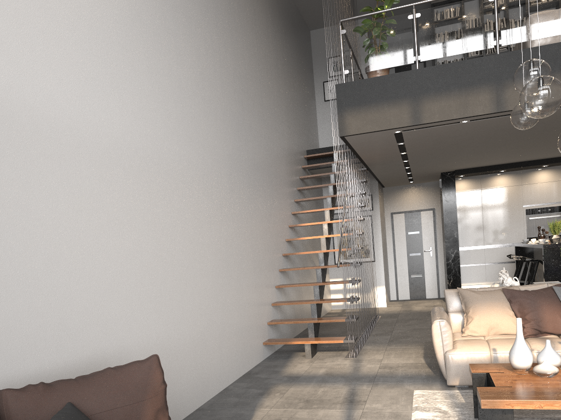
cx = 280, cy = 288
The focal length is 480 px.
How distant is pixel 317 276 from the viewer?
6837 millimetres

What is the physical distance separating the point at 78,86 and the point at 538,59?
2922 mm

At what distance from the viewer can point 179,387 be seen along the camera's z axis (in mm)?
4090

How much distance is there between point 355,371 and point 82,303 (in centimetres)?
310

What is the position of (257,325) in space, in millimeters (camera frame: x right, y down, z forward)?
(-291, 473, 5997)

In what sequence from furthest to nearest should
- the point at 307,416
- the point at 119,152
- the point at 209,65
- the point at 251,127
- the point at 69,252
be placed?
the point at 251,127 → the point at 209,65 → the point at 307,416 → the point at 119,152 → the point at 69,252

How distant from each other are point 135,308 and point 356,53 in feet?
13.2

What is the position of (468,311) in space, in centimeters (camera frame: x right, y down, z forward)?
(185, 23, 473)

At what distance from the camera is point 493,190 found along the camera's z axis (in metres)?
9.50

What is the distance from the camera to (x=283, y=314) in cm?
709

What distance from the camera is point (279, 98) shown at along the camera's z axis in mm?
7582

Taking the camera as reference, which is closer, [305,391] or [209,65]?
[305,391]

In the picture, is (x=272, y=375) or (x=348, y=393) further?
(x=272, y=375)

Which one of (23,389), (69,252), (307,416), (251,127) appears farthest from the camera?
(251,127)

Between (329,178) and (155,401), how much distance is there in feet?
28.3

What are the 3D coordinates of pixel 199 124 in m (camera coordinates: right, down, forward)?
(-0.81, -1.62, 4.76)

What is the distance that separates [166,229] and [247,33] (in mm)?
3683

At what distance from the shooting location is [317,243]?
31.4 feet

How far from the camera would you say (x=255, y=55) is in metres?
6.57

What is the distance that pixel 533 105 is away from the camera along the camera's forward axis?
278 centimetres

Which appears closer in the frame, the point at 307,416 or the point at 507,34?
the point at 307,416

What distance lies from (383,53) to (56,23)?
374 centimetres

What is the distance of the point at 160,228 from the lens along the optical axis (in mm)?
3951
